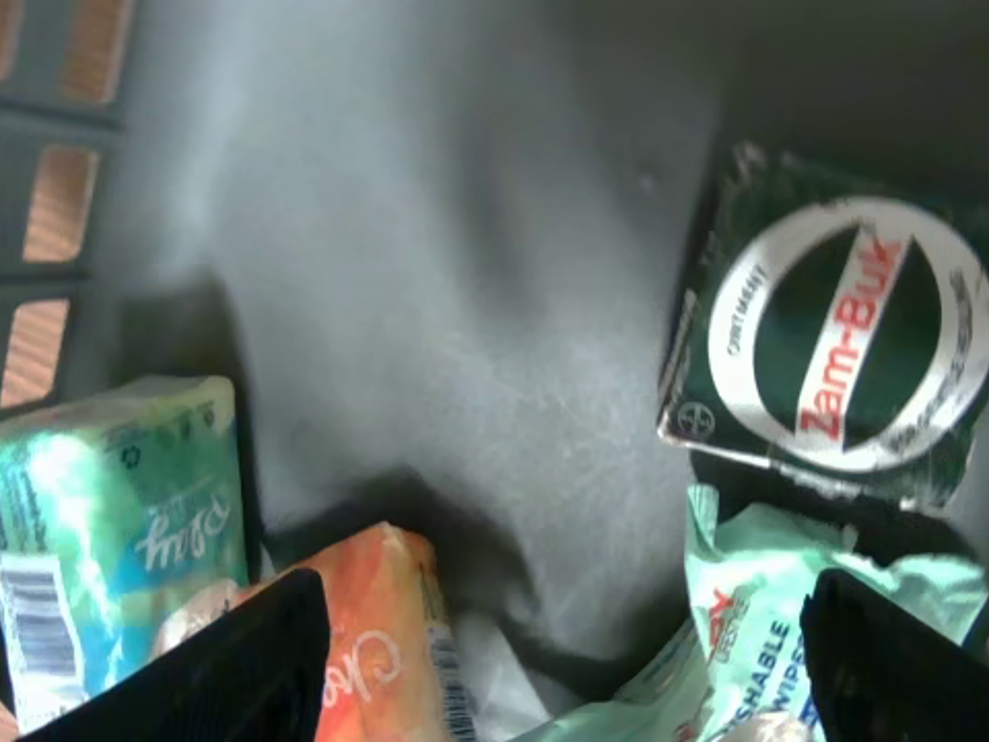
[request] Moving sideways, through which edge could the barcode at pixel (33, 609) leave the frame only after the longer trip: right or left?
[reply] Right
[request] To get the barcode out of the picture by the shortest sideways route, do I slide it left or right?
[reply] Left
